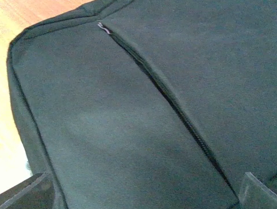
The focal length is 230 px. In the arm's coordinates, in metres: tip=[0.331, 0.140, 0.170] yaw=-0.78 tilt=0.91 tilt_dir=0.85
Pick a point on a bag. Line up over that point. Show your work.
Bag: at (133, 142)
Going straight down, the gripper lands at: (154, 198)
Offset right in the image ≈ -0.015 m
Offset up in the image ≈ 0.040 m
Image right, in the arm's axes = (cos(yaw), sin(yaw)) = (cos(-0.78), sin(-0.78)) = (0.711, -0.703)
Image up, in the arm's axes = (-sin(yaw), cos(yaw)) = (0.703, 0.711)
Move = offset right × image right + offset up × image up = -0.015 × (0.711, -0.703) + 0.040 × (0.703, 0.711) = (0.017, 0.039) m
Target = tip + move = (0.331, 0.140) + (0.017, 0.039) = (0.348, 0.179) m
Distance to move = √(0.017² + 0.039²) = 0.043 m
Lined up before the move (within 0.02 m)? 0.043 ≥ 0.02, so no
